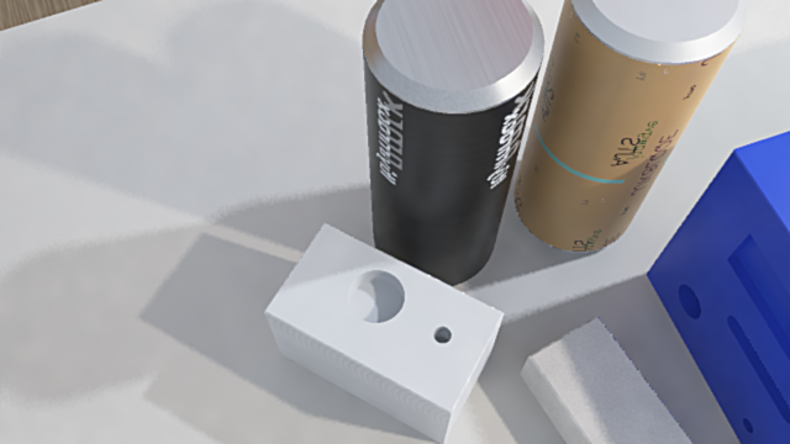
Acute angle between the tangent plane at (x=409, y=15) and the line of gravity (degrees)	90
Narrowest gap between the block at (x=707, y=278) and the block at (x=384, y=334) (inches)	3
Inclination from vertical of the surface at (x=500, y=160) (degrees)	0
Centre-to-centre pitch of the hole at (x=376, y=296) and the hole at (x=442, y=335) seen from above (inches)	1
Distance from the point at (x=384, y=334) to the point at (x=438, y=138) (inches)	3
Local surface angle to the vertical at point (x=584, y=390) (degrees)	90
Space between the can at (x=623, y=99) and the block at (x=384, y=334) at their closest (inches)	2
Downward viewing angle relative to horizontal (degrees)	62
